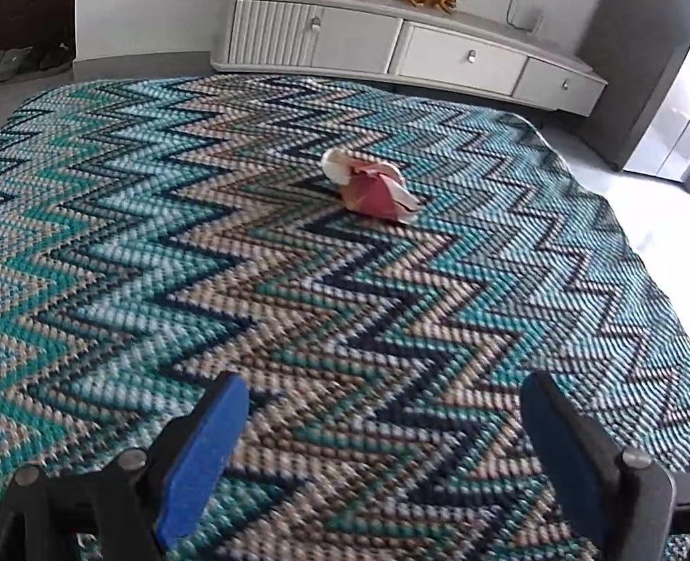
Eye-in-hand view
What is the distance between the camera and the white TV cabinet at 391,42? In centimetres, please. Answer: 127
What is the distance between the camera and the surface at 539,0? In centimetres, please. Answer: 147
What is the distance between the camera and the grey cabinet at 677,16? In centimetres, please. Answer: 110
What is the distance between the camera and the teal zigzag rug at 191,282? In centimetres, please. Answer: 21
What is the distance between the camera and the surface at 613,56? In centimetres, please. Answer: 153
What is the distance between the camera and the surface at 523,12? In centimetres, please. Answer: 152
